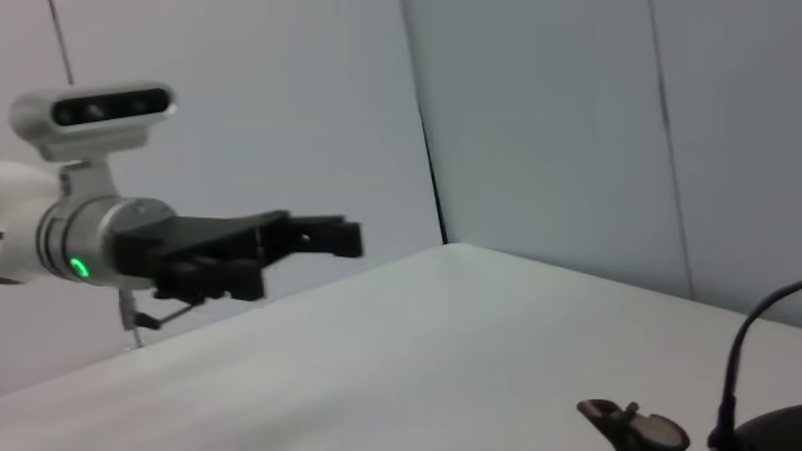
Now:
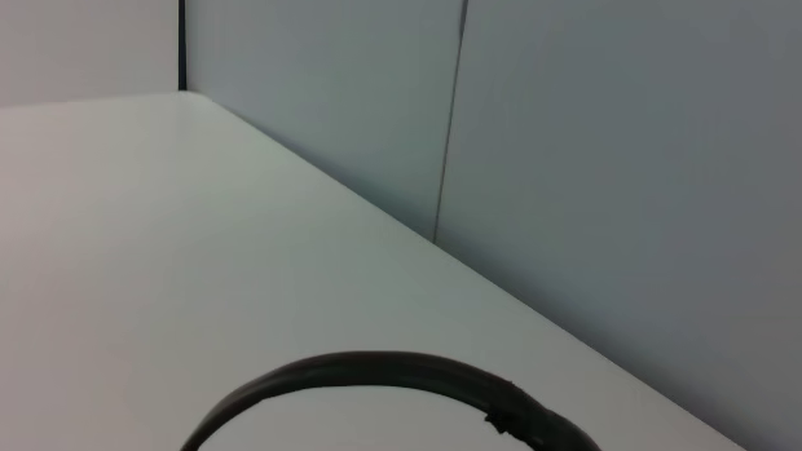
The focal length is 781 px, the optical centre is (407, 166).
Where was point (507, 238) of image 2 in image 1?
[756, 276]
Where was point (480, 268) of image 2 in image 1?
[741, 310]
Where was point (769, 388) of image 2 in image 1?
out of view
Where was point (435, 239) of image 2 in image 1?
[694, 298]
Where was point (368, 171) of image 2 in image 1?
[619, 260]
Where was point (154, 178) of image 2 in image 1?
[456, 304]
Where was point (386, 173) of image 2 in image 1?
[635, 257]
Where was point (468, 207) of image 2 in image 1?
[715, 262]
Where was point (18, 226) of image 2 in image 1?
[381, 351]
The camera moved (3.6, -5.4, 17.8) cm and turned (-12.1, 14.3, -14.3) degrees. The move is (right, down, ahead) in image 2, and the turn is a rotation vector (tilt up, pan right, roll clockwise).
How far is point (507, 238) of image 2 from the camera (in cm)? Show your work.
Match in image 1: (756, 276)
Lens distortion: small
With the camera's turn undone = (756, 276) rotated by (12.1, -14.3, 14.3) degrees = (525, 162)
Disparity in y = 162 - 238 = -76 px
Pixels from centre = 162 - 166 = -4 px
Depth = (focal length * move down - pixels from centre * move ahead) / disparity = (781 * (-5.4) - (-4) * 17.8) / (-76) = (-4217.4 - (-71.2)) / (-76) = -4146.2 / (-76) = 54.6 cm
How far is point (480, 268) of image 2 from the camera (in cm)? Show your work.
Match in image 1: (741, 310)
Lens distortion: small
With the camera's turn undone = (741, 310) rotated by (12.1, -14.3, 14.3) degrees = (504, 188)
Disparity in y = 188 - 268 = -80 px
Pixels from centre = 188 - 166 = 22 px
Depth = (focal length * move down - pixels from centre * move ahead) / disparity = (781 * (-5.4) - 22 * 17.8) / (-80) = (-4217.4 - 391.6) / (-80) = -4609 / (-80) = 57.6 cm
